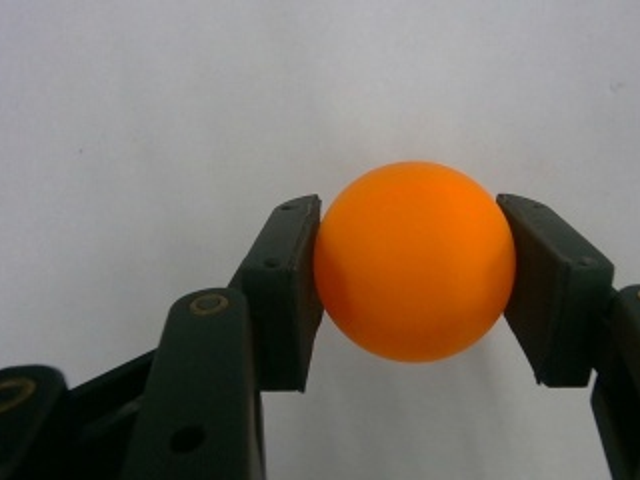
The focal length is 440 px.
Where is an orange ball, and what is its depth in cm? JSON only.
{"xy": [415, 259], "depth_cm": 8.6}
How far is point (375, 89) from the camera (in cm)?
14.8
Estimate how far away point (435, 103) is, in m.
0.147
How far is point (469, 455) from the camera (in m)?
0.142
